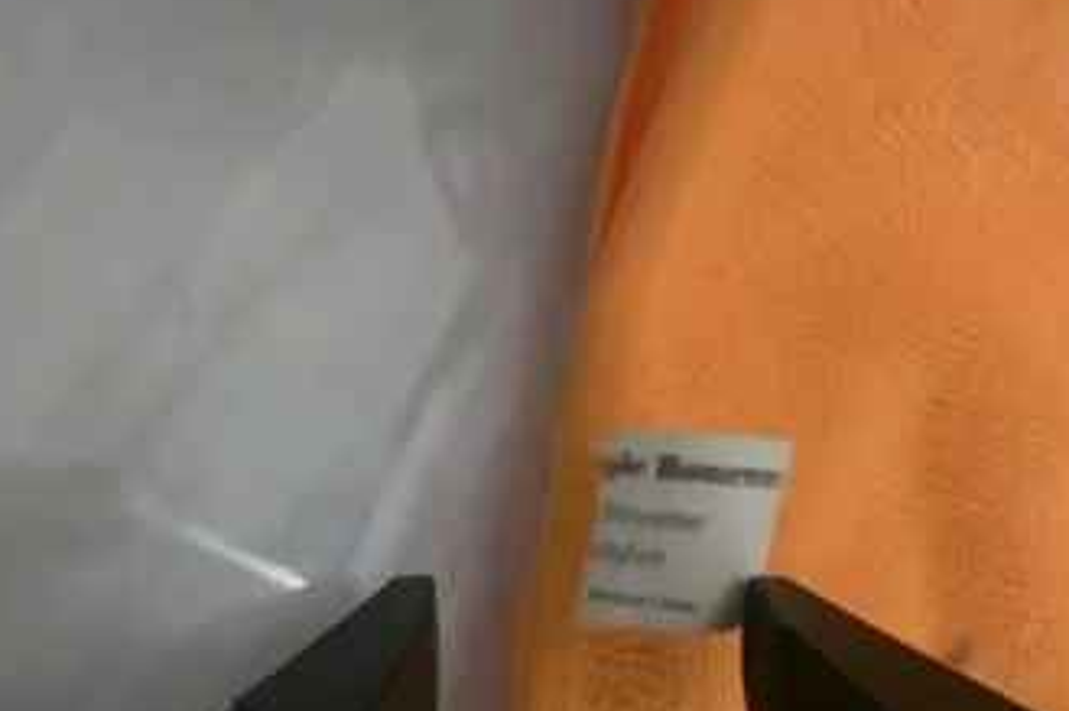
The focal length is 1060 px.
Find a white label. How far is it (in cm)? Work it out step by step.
Position in the image: (690, 534)
Endpoints: (669, 630), (698, 434)
Size in the image = √((698 - 669)² + (630 - 434)²) = 198 px
Actual size ≈ 2.2 cm
Distance = focal length · actual size / size in the image = 1060 · 2.2 / 198 = 11.8 cm
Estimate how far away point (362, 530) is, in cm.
12.5
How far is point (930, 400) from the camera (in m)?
0.154
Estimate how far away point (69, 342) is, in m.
0.113
